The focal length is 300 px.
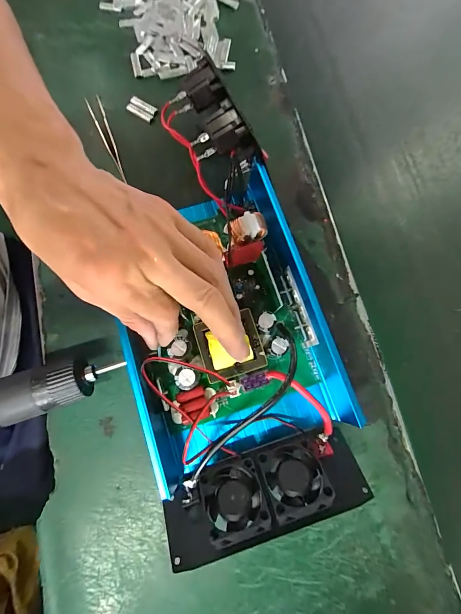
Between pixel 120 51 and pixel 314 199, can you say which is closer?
pixel 314 199

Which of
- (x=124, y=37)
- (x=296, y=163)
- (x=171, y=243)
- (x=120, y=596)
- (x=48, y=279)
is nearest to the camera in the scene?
(x=171, y=243)

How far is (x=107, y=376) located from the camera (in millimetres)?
257

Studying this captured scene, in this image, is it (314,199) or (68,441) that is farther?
(314,199)

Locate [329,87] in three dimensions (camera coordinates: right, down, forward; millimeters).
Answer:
(335, -745, 1022)

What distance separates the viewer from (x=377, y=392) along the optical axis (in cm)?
25.8

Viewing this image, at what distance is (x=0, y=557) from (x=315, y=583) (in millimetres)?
902

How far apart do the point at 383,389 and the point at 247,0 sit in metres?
0.45

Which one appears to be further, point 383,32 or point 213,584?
point 383,32

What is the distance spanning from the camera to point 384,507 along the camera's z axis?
23.6cm

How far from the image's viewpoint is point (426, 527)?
23.6 centimetres

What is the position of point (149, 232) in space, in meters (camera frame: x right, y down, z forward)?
(-0.044, -0.041, 0.164)

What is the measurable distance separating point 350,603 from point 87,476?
220 millimetres

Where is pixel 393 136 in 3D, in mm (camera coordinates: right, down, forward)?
(546, -570, 1010)

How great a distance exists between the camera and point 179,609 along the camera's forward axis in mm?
220

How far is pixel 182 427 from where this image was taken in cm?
23.2

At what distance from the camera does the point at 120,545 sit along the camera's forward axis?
230mm

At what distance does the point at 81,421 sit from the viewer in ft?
0.81

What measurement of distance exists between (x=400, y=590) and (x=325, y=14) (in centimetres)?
126.8

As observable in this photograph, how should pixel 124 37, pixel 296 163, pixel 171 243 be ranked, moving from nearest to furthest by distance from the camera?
pixel 171 243 → pixel 296 163 → pixel 124 37

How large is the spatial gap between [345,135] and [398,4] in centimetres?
34.3

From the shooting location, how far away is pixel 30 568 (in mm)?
715

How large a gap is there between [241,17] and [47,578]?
57.4 cm
